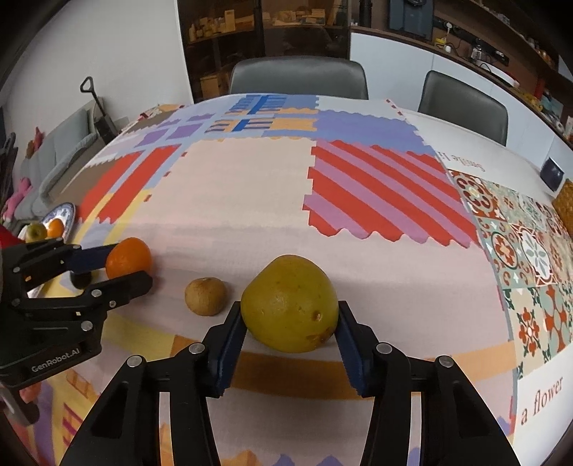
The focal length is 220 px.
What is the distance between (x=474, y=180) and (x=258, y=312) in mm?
354

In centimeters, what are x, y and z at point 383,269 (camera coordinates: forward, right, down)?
(15.6, 7.1, 1.6)

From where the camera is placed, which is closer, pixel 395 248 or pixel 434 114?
pixel 395 248

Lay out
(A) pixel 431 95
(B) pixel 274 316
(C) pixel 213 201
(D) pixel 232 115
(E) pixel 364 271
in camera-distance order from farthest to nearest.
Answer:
1. (A) pixel 431 95
2. (D) pixel 232 115
3. (C) pixel 213 201
4. (E) pixel 364 271
5. (B) pixel 274 316

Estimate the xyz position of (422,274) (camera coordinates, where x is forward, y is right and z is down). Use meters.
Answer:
(0.151, 0.104, 0.022)

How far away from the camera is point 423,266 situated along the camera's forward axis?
0.510 ft

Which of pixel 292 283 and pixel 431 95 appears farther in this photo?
pixel 431 95

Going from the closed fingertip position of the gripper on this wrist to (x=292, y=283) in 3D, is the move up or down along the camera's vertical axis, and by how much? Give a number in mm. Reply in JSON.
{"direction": "up", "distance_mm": 20}

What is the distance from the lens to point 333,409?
101mm

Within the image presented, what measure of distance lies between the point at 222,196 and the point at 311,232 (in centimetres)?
9.9

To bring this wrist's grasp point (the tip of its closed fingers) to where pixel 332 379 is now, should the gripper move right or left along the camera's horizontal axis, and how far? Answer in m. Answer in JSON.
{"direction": "right", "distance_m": 0.024}

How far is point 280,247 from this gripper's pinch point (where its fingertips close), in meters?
0.056

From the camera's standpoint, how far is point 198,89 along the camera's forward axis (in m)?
0.948

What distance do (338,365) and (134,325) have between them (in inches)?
5.89

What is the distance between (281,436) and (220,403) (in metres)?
0.041

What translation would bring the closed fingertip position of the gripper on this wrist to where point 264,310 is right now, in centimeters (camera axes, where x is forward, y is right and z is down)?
(-3.3, -1.3, -0.8)

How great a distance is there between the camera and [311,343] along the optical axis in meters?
0.097

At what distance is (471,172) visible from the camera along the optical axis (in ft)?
0.832

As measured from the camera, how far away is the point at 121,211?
21.2 cm

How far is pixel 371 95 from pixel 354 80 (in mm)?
472

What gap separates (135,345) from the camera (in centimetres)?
12.2

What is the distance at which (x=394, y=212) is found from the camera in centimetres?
19.2

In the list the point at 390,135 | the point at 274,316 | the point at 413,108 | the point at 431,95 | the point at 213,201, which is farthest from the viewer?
the point at 413,108

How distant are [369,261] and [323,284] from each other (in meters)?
0.074

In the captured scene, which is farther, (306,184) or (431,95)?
(431,95)

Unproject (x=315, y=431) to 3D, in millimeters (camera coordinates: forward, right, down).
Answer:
(93, 15, 105)

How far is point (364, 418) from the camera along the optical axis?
9.6 cm
